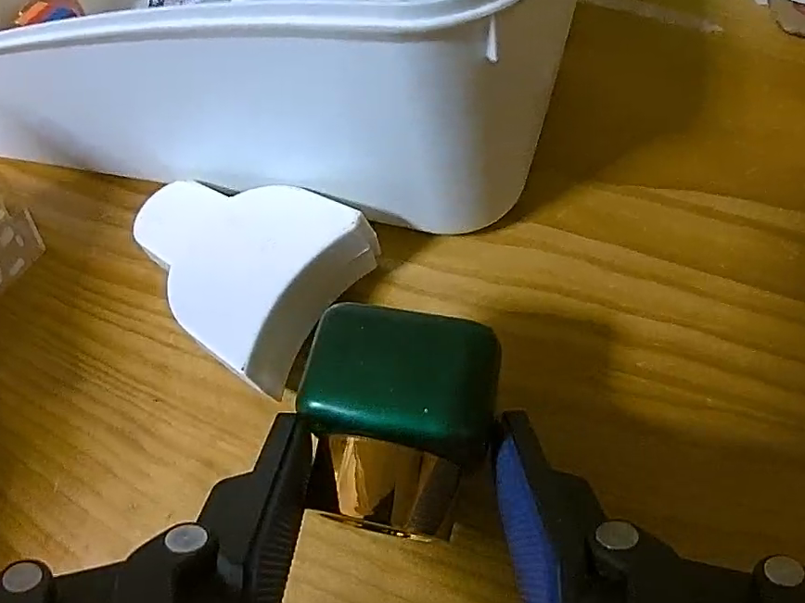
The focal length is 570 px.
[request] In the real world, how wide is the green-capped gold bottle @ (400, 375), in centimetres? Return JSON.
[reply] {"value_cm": 3.7}
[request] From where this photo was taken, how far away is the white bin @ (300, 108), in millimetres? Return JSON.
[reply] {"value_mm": 134}
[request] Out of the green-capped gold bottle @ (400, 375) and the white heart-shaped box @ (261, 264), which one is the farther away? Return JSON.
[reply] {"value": "white heart-shaped box"}
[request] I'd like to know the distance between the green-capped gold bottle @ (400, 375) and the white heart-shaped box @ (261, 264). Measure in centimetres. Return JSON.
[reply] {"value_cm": 6.5}
